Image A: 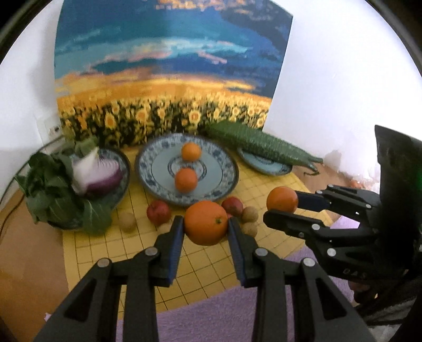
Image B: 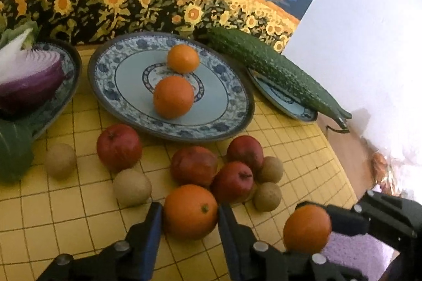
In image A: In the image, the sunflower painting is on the left.
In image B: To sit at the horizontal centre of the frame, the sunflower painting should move right.
